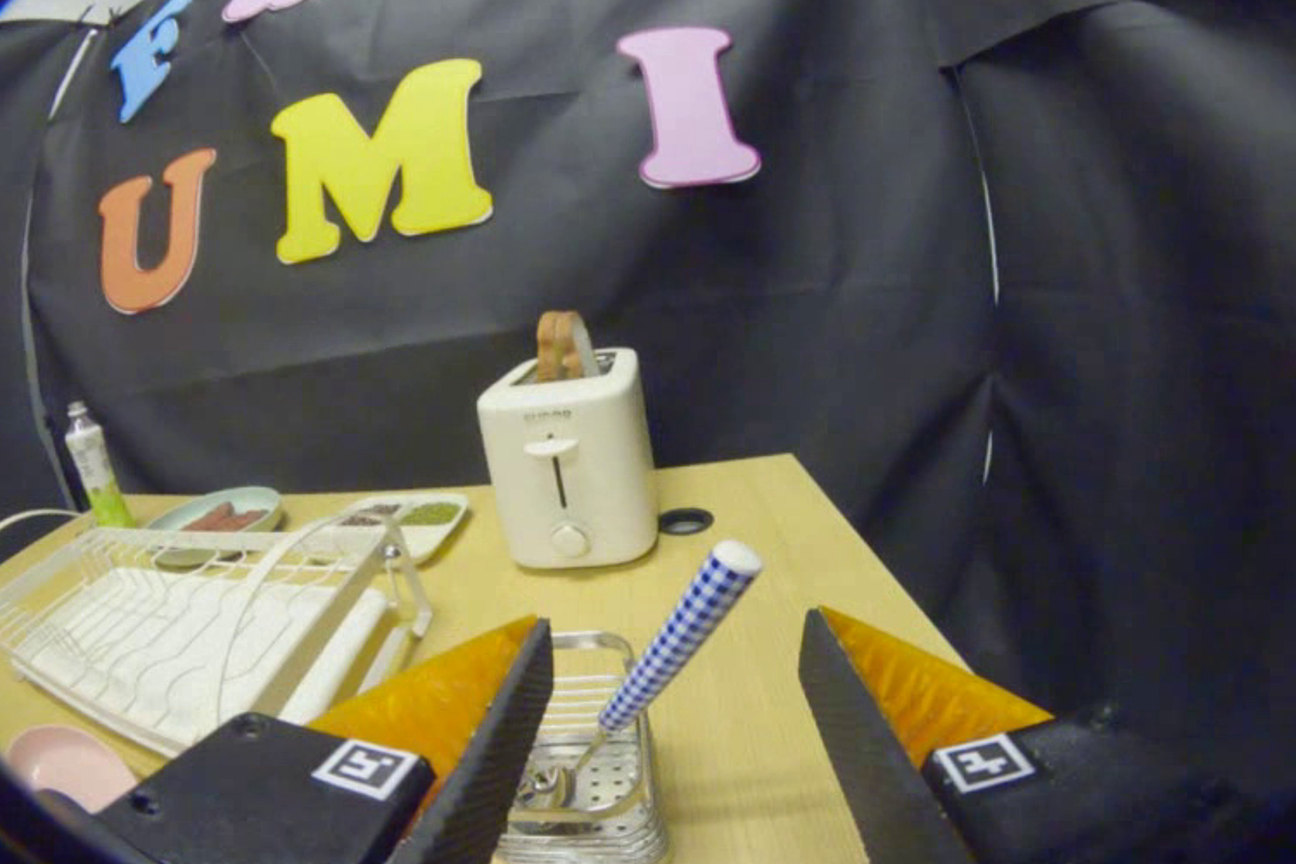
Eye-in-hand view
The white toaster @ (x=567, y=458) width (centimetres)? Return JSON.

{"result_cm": 12.3}

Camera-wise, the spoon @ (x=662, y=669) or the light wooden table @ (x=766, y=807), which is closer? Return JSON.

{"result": "spoon"}

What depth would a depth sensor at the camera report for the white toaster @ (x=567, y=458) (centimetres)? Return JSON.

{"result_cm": 39.0}

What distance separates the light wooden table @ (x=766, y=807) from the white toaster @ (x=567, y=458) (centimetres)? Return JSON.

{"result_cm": 29.1}

